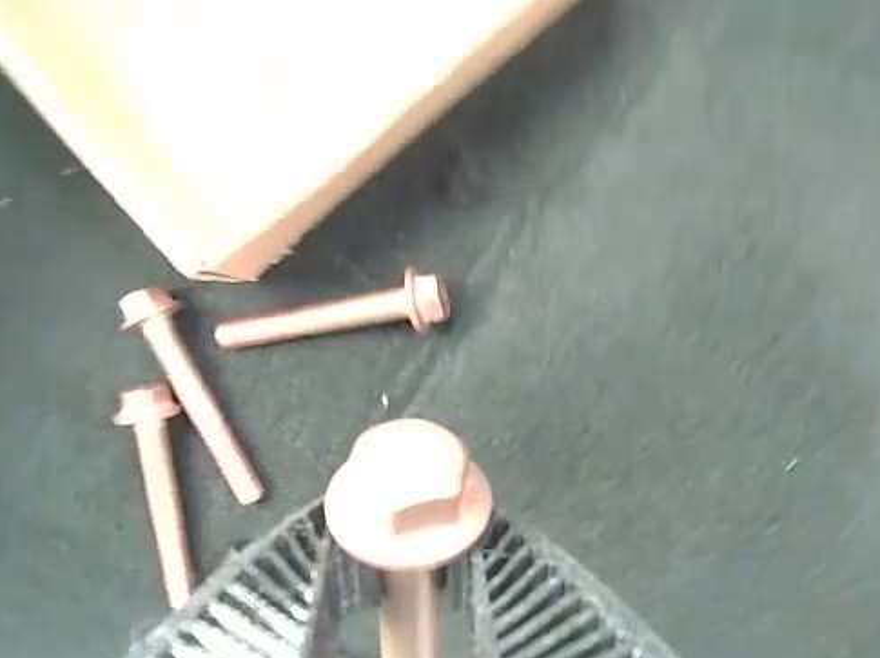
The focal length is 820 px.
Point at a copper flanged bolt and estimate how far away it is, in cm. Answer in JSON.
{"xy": [147, 408], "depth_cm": 26.2}
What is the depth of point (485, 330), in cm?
26.0
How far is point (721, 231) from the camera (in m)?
0.250
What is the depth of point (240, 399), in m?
0.269
